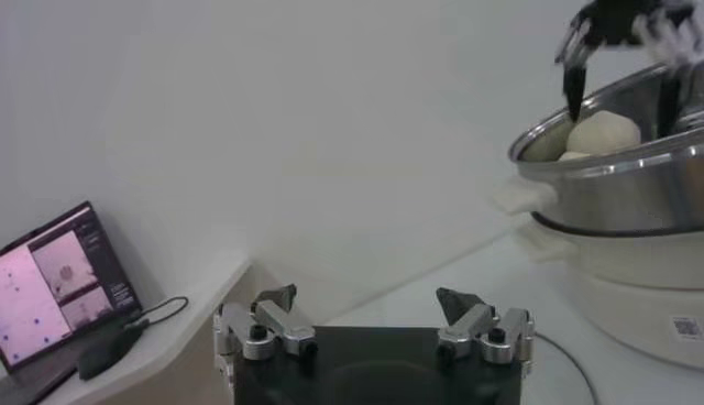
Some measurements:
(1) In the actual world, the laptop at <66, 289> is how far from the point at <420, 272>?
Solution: That's roughly 759 mm.
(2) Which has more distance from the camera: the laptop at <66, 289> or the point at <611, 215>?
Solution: Probably the laptop at <66, 289>.
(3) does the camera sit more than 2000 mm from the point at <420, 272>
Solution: Nope
